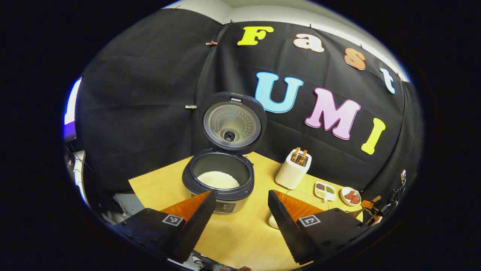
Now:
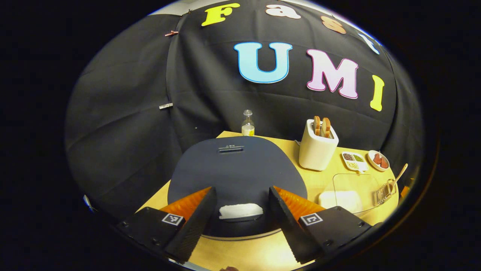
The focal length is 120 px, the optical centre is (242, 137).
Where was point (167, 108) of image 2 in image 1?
[191, 108]
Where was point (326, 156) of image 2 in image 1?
[296, 179]
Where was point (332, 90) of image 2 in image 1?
[326, 129]
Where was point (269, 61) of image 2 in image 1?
[280, 94]
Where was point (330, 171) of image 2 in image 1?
[298, 192]
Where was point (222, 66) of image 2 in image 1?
[244, 89]
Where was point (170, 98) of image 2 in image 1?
[196, 101]
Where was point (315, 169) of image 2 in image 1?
[285, 187]
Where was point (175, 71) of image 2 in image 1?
[207, 81]
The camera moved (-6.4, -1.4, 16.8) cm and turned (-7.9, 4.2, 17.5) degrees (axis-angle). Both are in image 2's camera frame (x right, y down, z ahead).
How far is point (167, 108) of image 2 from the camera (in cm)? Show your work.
Match in image 1: (191, 108)
Lens distortion: too large to triangulate
Depth by eye ≈ 71.5 cm
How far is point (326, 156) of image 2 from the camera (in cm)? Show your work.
Match in image 1: (296, 179)
Lens distortion: too large to triangulate
Depth by eye ≈ 36.2 cm
